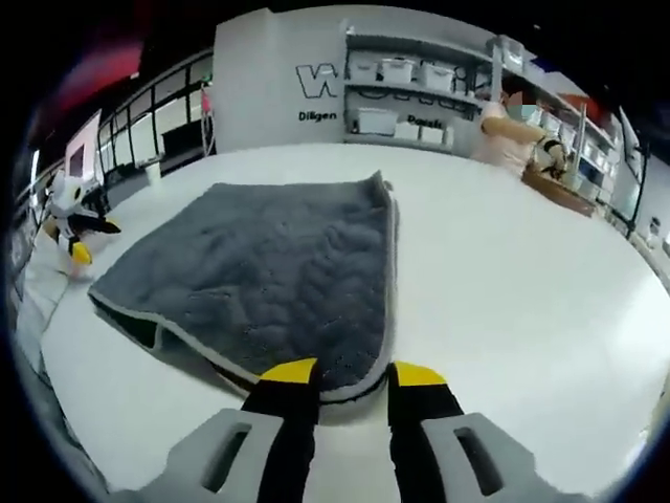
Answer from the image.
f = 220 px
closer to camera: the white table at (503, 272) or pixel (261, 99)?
Should be the white table at (503, 272).
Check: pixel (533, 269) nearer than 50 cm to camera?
yes
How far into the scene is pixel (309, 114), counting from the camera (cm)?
Roughly 222.0 cm.
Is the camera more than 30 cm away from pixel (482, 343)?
no
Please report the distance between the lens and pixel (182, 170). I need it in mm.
It's about 726 mm away.
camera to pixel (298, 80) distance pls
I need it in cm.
Maybe 193.5 cm.
